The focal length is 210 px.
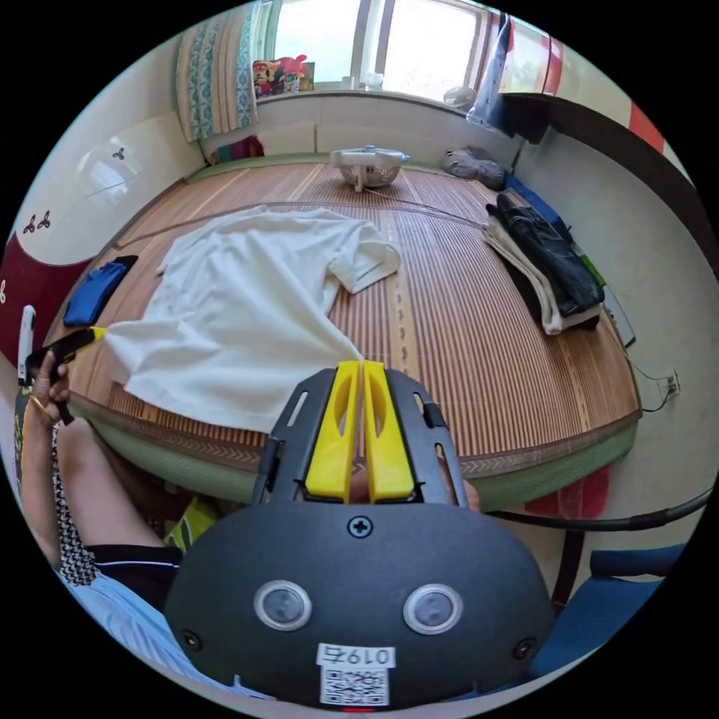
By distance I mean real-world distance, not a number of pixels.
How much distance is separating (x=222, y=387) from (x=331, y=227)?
460 mm

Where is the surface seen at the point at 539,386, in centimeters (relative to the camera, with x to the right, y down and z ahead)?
(35.8, 4.3, 33.3)

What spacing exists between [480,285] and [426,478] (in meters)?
0.507

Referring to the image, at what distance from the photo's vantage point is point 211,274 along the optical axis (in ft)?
1.266

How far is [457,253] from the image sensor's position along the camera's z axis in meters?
0.486

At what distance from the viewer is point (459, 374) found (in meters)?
0.329

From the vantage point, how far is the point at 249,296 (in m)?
0.365

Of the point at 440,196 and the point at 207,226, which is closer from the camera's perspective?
the point at 207,226

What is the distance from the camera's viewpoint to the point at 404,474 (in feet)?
0.206

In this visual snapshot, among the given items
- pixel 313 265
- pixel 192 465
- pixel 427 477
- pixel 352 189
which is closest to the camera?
pixel 427 477

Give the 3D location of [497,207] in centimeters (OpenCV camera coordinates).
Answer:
(40.9, -47.5, 44.7)

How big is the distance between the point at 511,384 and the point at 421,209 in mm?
649

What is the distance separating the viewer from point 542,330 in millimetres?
400

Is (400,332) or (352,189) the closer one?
(400,332)

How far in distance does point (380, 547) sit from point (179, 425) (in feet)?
1.287

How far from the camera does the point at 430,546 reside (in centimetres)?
3.9

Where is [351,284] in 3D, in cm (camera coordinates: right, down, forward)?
(-2.0, -15.0, 37.9)

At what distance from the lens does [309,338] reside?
0.324 metres

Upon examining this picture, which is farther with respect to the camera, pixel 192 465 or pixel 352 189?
pixel 352 189

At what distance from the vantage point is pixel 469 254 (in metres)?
0.494

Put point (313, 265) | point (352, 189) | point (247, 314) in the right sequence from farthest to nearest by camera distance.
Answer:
1. point (352, 189)
2. point (313, 265)
3. point (247, 314)

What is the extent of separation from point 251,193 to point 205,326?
0.719 m

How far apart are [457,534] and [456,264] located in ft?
1.826
